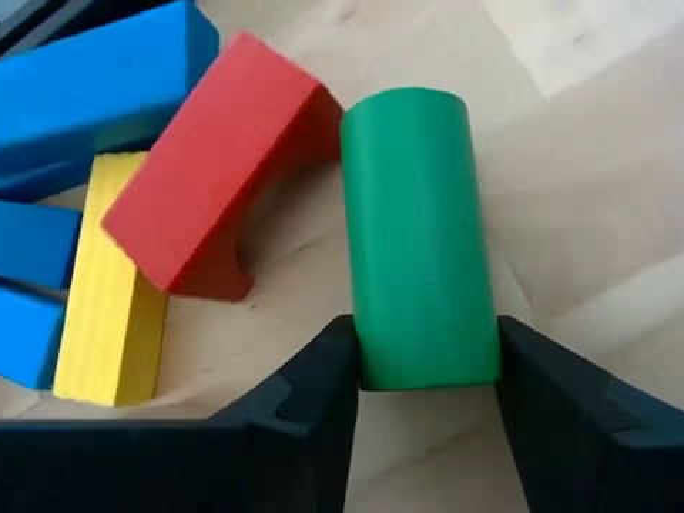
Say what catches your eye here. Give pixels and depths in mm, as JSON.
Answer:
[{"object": "green cylinder block", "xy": [419, 234], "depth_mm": 89}, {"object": "yellow bar", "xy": [111, 278], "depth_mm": 133}, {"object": "red arch block", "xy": [220, 163], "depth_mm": 110}]

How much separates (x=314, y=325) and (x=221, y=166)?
0.156 feet

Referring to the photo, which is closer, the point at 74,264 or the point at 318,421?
the point at 318,421

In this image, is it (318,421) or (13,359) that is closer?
(318,421)

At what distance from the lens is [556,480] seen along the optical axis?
0.070 meters

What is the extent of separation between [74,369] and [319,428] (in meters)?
0.101

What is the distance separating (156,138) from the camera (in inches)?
5.39

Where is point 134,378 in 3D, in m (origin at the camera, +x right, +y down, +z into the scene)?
(-0.058, 0.034, 0.133)

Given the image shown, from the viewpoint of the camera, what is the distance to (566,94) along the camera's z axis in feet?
0.365

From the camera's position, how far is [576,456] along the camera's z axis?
2.52 inches

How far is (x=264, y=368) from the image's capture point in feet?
0.424

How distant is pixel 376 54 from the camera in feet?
0.433

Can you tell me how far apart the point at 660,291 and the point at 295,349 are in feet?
0.295

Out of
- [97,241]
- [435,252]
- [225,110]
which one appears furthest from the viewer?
[97,241]

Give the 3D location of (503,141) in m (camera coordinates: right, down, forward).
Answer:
(0.041, -0.029, 0.115)

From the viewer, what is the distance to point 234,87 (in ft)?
0.363

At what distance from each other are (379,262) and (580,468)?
0.158 feet

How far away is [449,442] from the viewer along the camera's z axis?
0.358 ft
